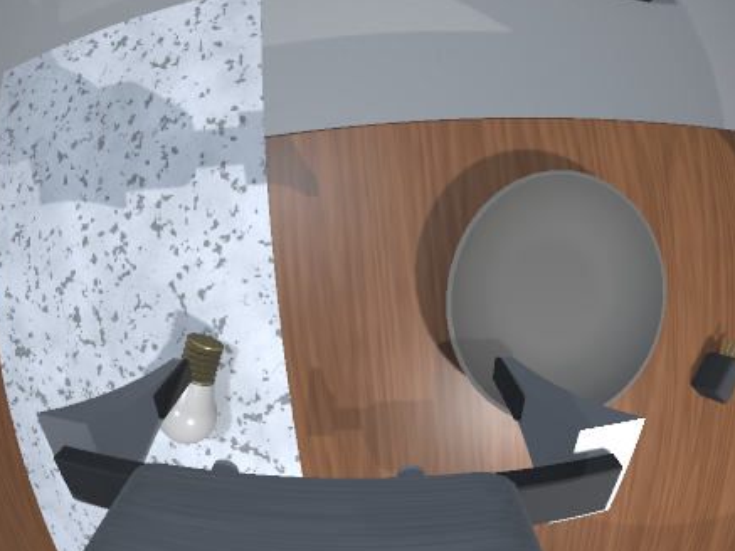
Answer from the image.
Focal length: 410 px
Question: Let me know the depth of the bulb seen at (x=199, y=395). Give it in inches. A rough figure will do.
Answer: The camera sees the bulb seen at (x=199, y=395) at a depth of 9 inches.

Question: Judging from the image, how far is the plug seen at (x=720, y=373) from the bulb seen at (x=199, y=395) (inches)? A rough figure will do.
Answer: The direct distance between the plug seen at (x=720, y=373) and the bulb seen at (x=199, y=395) works out to 15 inches.

Question: Which is closer to the camera if you compare point (x=174, y=424) and point (x=545, y=299)?
Answer: Point (x=174, y=424) and point (x=545, y=299) differ in depth, and the closer of them is point (x=174, y=424).

